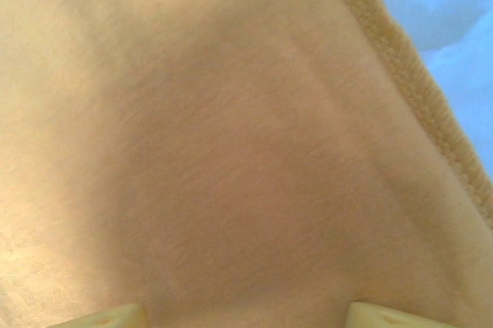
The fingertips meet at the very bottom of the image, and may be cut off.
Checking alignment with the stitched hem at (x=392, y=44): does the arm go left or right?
right
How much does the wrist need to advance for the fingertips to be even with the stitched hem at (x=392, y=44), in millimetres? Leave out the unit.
19
